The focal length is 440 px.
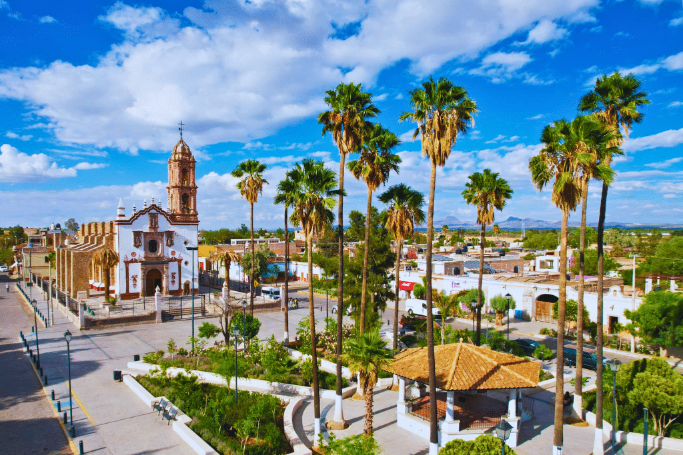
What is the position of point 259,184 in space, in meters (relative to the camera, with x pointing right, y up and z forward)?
(-5.83, 3.07, 30.86)

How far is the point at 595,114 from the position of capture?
51.5 feet

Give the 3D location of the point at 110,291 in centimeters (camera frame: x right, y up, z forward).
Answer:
(-2292, -635, 4325)

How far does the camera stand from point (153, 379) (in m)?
19.9

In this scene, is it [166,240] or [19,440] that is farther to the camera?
[166,240]

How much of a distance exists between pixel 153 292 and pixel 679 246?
62.4 meters

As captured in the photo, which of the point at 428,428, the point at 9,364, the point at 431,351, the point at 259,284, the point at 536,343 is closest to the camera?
the point at 431,351

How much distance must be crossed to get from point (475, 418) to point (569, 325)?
2064cm

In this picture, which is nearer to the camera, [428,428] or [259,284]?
[428,428]

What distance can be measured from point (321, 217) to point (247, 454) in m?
8.20

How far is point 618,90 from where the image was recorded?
15133mm

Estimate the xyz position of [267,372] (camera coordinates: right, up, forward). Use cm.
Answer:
(-340, -667, 2011)

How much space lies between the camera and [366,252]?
1792 cm

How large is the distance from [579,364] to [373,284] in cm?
1326

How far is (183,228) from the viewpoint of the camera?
45281mm

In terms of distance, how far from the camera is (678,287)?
3300 centimetres

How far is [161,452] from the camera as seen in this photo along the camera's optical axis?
14094mm

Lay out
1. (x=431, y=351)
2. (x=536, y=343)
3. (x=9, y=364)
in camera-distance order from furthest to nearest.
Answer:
1. (x=536, y=343)
2. (x=9, y=364)
3. (x=431, y=351)

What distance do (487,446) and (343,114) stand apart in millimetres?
12200

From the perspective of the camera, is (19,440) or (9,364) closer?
(19,440)

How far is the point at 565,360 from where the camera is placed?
2469 centimetres

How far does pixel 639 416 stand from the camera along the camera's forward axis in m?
16.8

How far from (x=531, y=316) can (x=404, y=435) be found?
2673 cm
